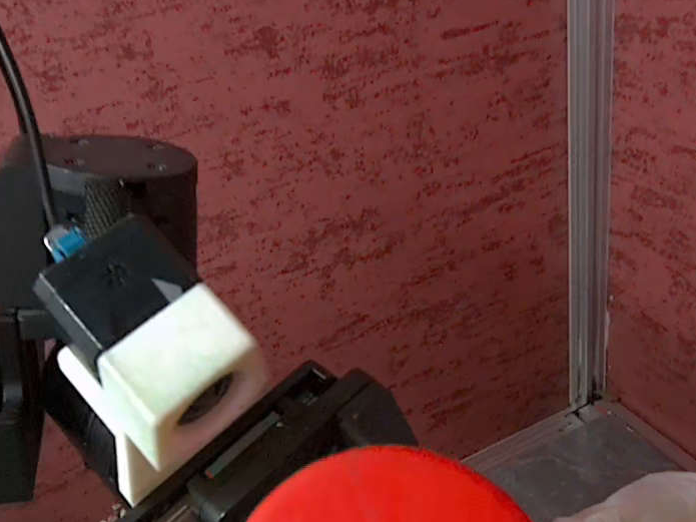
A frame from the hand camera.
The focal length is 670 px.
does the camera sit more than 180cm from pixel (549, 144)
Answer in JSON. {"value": false}
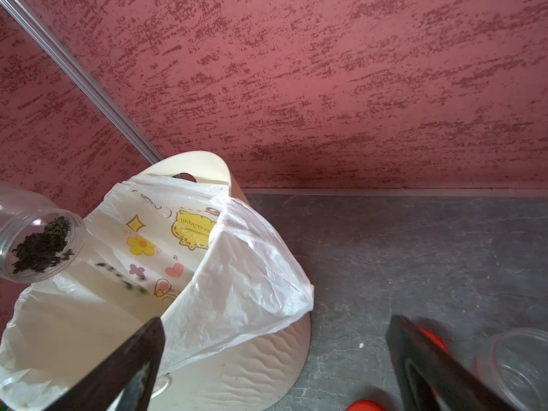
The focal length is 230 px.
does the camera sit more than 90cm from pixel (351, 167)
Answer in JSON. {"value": false}
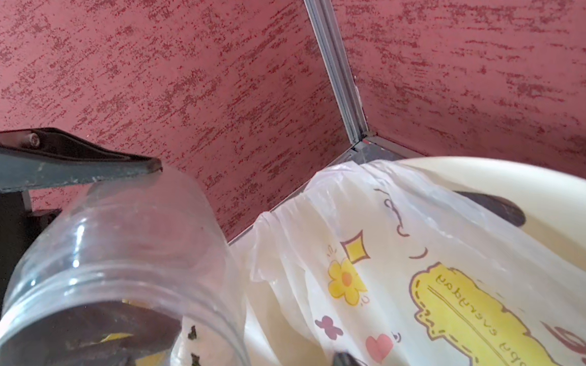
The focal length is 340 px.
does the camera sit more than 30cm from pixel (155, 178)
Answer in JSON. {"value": false}
